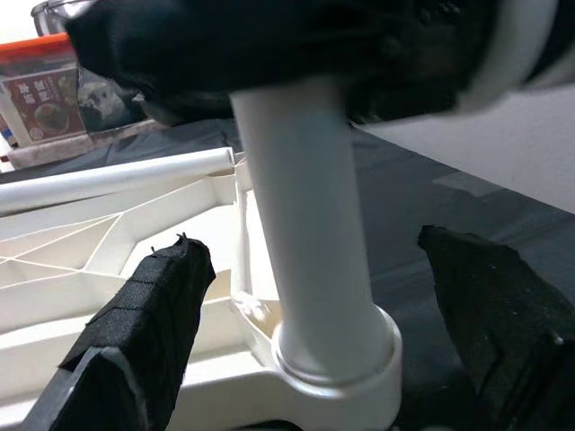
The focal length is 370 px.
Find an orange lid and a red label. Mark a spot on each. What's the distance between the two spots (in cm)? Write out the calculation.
Orange lid: pixel (16, 54), depth ≈ 97.3 cm
Red label: pixel (45, 101), depth ≈ 101.4 cm
Offset across the image ≈ 12.0 cm
Depth offset = 101.4 − 97.3 = 4.1 cm
Distance = √(offset across the image² + depth offset²) = √(12.0² + 4.1²) = 12.7 cm
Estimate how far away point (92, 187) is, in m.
0.441
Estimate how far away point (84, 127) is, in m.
1.035
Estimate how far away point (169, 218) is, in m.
0.370
